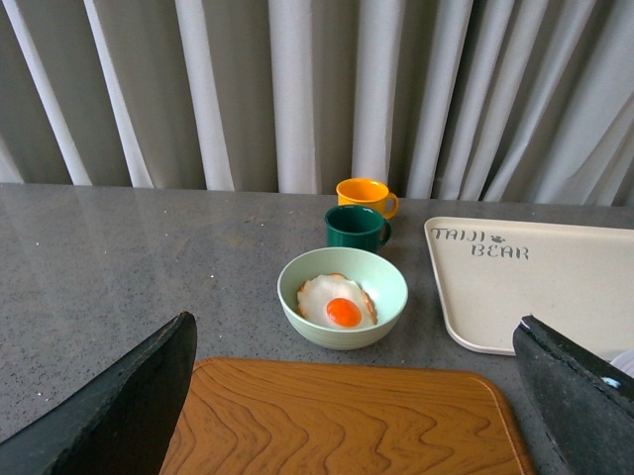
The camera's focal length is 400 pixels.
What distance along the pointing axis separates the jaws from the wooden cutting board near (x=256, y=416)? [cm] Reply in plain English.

In the gripper's forward direction, the gap from the tips to the wooden cutting board measures 12.6 centimeters.

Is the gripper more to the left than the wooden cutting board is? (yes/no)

No.

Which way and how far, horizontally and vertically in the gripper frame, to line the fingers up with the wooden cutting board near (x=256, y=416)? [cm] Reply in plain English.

The alignment correction needed for the wooden cutting board near (x=256, y=416) in gripper coordinates is 5.7 centimeters to the left and 20.8 centimeters down.

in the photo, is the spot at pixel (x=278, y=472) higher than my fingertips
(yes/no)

No.

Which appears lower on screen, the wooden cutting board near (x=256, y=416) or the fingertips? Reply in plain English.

In the frame, the wooden cutting board near (x=256, y=416) appears lower than the fingertips.

